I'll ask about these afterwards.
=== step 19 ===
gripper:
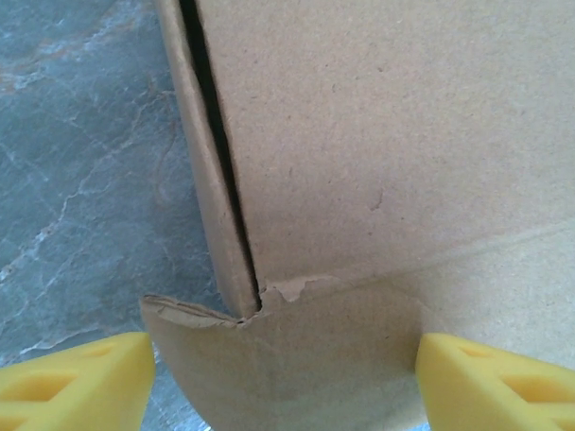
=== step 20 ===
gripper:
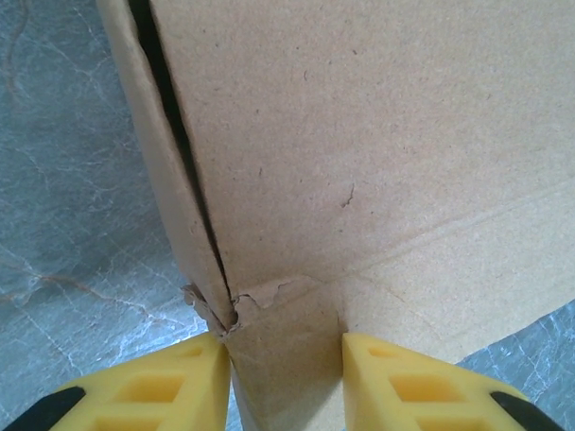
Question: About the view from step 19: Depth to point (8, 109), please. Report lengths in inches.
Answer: The distance between the lens and point (8, 109) is 4.5 inches.

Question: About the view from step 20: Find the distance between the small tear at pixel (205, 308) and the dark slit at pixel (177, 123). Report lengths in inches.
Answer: The distance from the small tear at pixel (205, 308) to the dark slit at pixel (177, 123) is 1.7 inches.

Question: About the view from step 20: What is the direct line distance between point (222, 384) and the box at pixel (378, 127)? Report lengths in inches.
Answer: The estimated distance from the box at pixel (378, 127) to point (222, 384) is 2.7 inches.

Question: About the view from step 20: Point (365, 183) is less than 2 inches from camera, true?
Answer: no

